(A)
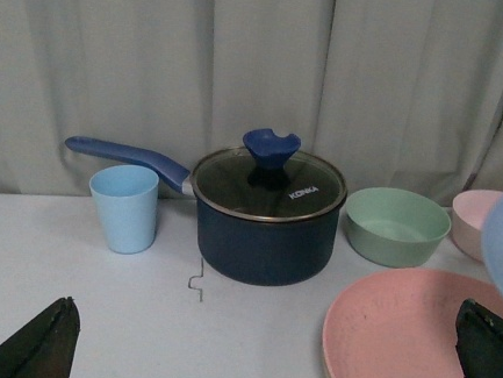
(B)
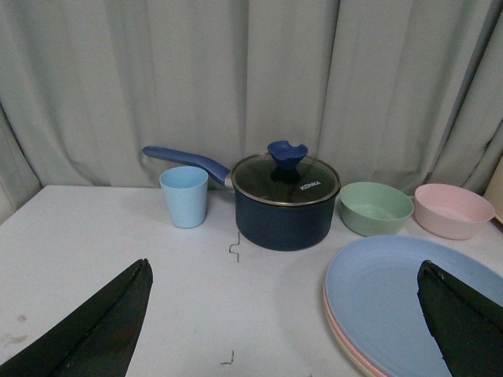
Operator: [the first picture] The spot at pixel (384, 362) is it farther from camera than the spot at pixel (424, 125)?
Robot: No
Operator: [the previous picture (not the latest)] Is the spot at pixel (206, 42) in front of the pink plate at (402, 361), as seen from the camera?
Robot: No
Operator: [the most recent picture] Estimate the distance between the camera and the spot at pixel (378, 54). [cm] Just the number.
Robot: 48.2
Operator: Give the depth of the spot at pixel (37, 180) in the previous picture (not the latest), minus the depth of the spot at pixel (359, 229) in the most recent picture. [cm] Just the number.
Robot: 8.1
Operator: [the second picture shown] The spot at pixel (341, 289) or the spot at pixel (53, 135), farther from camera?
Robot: spot at pixel (53, 135)
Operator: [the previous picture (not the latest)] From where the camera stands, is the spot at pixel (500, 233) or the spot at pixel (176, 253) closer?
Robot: spot at pixel (500, 233)
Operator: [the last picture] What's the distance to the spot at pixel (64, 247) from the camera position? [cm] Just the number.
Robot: 49.9
